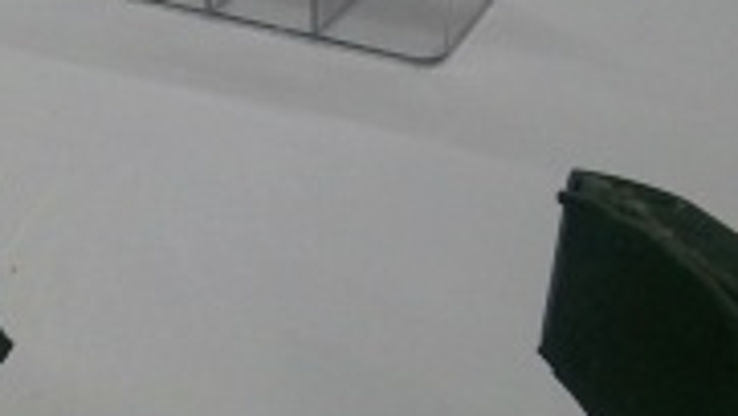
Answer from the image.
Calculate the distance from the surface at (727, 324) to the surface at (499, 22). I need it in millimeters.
roughly 237 millimeters

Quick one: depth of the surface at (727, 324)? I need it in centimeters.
Roughly 8.0 centimeters from the viewpoint.

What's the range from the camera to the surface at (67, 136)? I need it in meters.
The camera is 0.252 meters from the surface at (67, 136).

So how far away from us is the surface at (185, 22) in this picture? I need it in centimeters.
30.5 centimeters from the camera.

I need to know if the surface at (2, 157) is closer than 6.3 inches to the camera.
no

